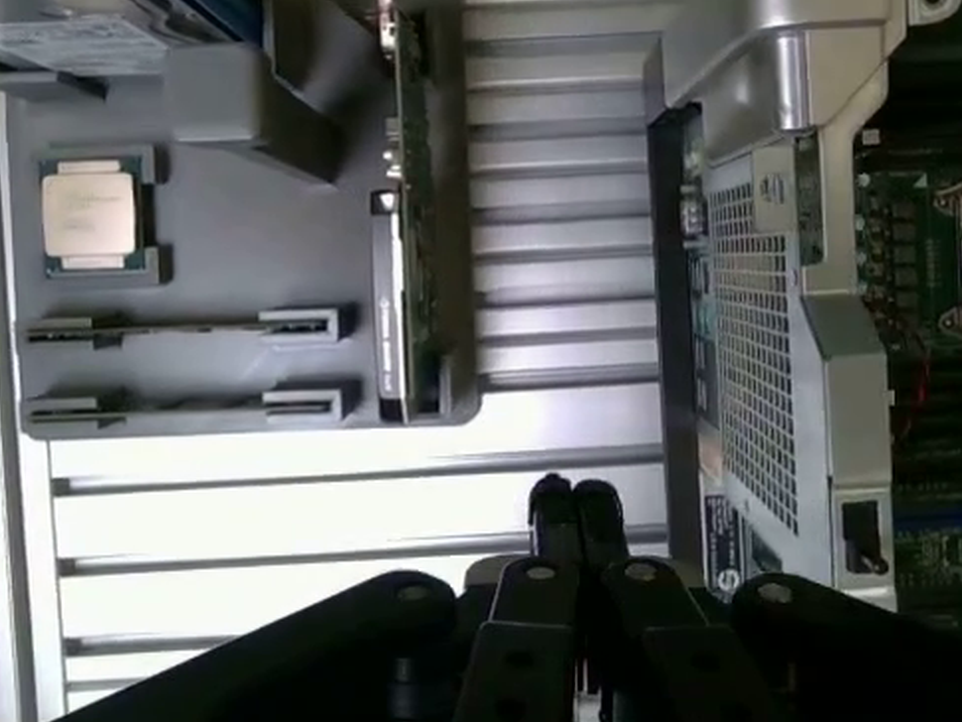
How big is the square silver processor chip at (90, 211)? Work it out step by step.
Real size ≈ 4.8 cm
Endpoints: (90, 161), (90, 268)
Apparent size = 268 − 161 = 107 px
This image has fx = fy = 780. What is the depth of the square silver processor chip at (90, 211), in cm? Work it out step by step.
Distance from the camera = focal length × real size ÷ apparent size = 780 × 4.8 ÷ 107 = 35.0 cm
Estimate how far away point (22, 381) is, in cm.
36.1
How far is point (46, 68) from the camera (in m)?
0.324
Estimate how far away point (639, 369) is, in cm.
37.6
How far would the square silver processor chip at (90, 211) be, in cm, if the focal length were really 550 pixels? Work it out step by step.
Distance from the camera = focal length × real size ÷ apparent size = 550 × 4.8 ÷ 107 = 24.7 cm
